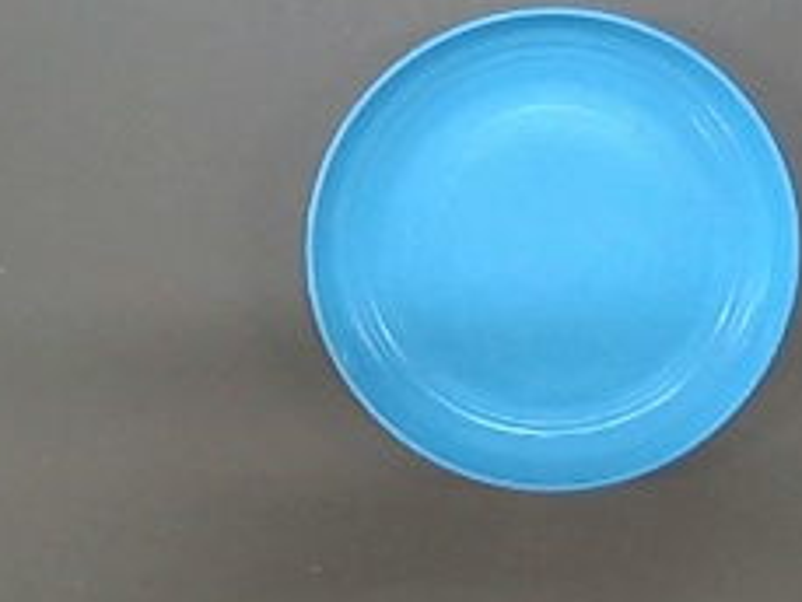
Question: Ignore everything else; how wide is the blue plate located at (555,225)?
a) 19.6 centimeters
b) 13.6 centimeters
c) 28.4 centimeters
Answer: a)

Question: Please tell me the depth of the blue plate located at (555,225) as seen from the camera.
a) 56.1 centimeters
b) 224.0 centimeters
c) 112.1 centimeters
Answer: a)

